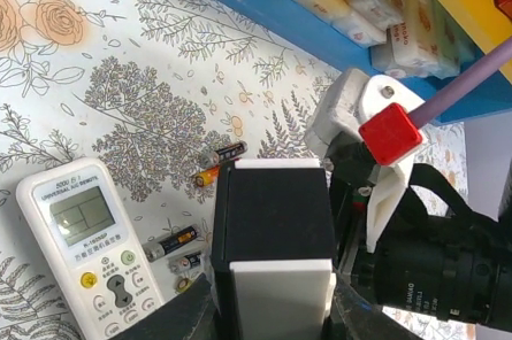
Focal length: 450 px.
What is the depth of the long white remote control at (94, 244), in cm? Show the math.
Real size ≈ 4.7 cm
Edge pixels: (50, 266), (132, 226)
Size in the image = √((132 - 50)² + (266 - 226)²) = 91 px
Distance = focal length · real size / size in the image = 450 · 4.7 / 91 = 23.2 cm
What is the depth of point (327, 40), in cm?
44.7
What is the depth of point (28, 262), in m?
0.23
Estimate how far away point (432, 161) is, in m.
0.66
